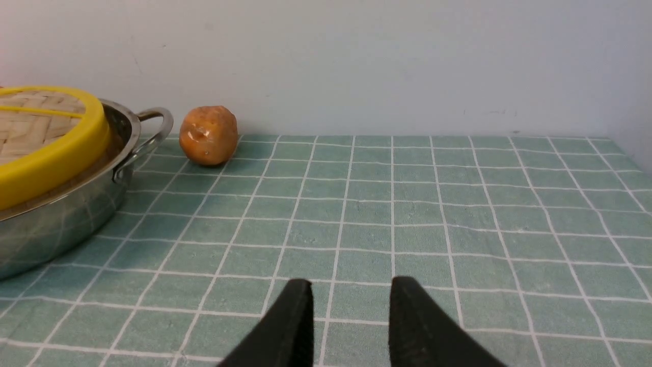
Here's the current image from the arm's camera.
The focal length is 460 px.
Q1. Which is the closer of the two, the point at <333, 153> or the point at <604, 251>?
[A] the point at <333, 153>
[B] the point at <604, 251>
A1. [B] the point at <604, 251>

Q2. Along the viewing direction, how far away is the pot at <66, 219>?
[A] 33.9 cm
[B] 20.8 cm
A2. [A] 33.9 cm

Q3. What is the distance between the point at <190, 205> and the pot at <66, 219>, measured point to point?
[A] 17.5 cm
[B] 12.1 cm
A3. [B] 12.1 cm

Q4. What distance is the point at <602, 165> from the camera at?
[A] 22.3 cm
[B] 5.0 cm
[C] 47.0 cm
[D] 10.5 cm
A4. [C] 47.0 cm

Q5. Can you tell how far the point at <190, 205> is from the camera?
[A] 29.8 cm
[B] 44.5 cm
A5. [B] 44.5 cm

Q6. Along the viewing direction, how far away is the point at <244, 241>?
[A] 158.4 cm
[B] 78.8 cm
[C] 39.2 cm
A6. [C] 39.2 cm

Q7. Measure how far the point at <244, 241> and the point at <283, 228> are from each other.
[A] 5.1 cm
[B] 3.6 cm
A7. [B] 3.6 cm

